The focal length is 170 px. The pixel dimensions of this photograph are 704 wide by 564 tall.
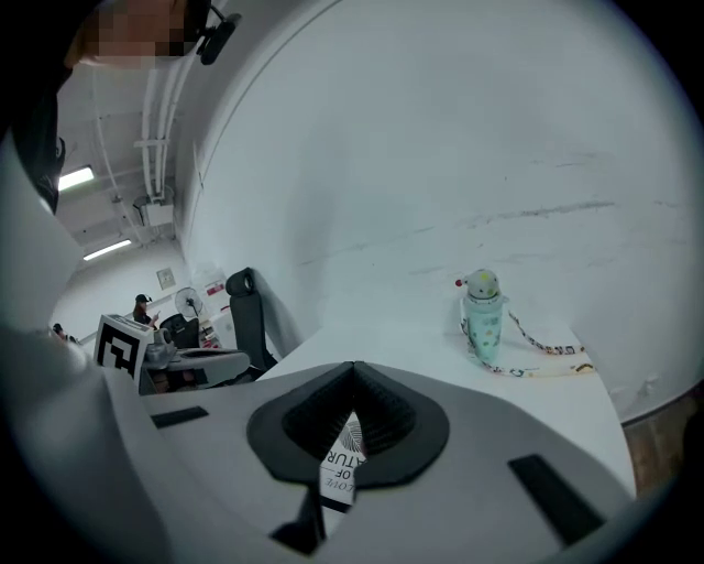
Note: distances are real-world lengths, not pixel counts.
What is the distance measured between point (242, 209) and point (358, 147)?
83.7 centimetres

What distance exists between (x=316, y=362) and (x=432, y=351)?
374 mm

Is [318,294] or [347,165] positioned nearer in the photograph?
[347,165]

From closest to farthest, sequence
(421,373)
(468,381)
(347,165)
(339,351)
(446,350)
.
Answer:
(468,381) < (421,373) < (446,350) < (347,165) < (339,351)

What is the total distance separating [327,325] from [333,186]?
592 millimetres

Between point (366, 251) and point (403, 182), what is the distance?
0.228m

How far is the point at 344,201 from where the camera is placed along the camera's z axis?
49.5 centimetres

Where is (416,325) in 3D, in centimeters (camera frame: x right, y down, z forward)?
(20.7, 14.8, 50.9)

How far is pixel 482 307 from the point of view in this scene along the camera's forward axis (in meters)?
0.270

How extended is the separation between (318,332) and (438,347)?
1.727 feet

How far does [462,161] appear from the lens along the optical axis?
0.293m

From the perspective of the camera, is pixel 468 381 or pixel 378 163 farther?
pixel 378 163

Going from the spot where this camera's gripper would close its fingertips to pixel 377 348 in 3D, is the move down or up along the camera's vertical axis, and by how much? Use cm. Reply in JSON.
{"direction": "down", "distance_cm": 16.9}

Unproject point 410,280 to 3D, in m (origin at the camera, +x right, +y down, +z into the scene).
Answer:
(0.170, 0.001, 0.469)

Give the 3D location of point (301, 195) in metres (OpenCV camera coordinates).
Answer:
(-0.194, -0.323, 0.580)

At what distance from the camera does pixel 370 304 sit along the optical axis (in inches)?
22.91

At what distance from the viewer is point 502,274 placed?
1.073 ft

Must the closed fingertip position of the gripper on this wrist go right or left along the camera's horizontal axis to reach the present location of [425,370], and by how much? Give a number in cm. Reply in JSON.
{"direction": "right", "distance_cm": 18.7}

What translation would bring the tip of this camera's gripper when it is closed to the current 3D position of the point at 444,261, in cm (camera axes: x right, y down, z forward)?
(24.8, -10.1, 29.3)

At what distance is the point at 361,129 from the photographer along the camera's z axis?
382 millimetres

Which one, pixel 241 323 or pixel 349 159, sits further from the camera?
pixel 241 323

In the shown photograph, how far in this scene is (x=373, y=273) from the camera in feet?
1.745

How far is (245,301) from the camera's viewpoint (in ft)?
3.295

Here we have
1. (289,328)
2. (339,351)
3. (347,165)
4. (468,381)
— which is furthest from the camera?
(289,328)

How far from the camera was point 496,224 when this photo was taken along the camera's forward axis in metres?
0.302

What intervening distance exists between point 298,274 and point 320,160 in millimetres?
486

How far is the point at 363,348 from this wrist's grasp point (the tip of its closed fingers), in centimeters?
46.1
